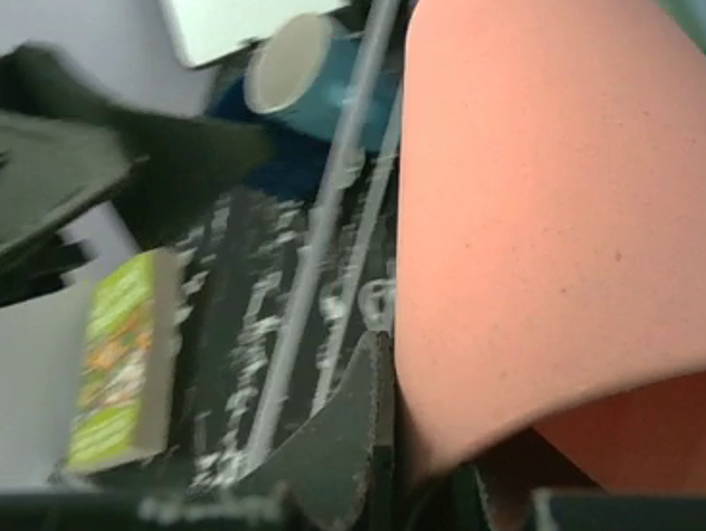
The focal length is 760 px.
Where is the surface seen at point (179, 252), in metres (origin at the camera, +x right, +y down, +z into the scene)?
(-0.174, -0.013, 0.789)

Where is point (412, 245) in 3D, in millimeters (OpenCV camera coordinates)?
(10, -3, 119)

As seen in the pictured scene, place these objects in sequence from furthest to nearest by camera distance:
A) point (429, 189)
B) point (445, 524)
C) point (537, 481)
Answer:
1. point (429, 189)
2. point (445, 524)
3. point (537, 481)

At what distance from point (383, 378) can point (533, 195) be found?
0.04 m

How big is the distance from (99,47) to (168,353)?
0.34 meters

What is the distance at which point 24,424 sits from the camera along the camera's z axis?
813 millimetres

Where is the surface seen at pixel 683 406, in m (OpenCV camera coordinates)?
(0.062, 0.027, 0.136)

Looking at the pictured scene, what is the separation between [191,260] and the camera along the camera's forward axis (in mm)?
769

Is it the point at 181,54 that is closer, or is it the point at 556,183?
the point at 556,183

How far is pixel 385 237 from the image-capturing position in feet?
1.87

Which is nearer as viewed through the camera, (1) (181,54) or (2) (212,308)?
(2) (212,308)

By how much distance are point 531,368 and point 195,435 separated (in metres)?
0.62

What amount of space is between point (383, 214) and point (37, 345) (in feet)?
1.44

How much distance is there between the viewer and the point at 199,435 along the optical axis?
664 mm

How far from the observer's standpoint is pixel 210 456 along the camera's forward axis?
64.3cm

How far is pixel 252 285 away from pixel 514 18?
1.825ft

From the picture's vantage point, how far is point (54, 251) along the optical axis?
29.2 cm

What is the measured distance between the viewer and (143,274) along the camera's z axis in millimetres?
764

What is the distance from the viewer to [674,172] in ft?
0.31

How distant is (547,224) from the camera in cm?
9.6

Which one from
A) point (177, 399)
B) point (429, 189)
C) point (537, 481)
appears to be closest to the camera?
point (537, 481)
